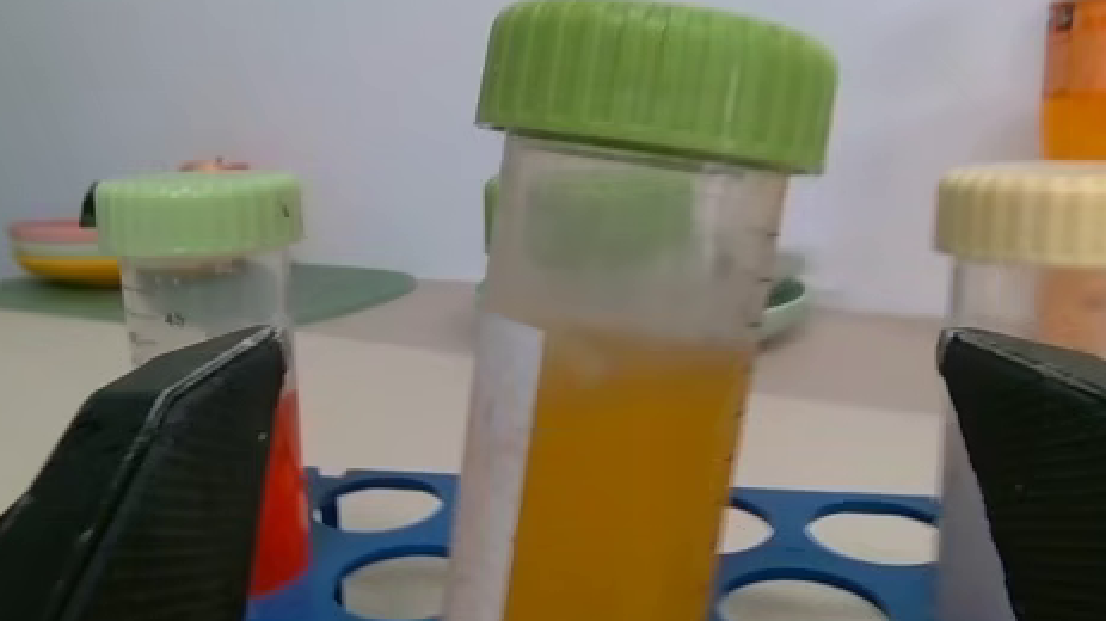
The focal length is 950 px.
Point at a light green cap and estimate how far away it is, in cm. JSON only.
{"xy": [610, 72], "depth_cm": 8.5}
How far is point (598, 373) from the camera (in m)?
0.091
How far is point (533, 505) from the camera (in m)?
0.094
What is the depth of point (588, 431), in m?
0.092
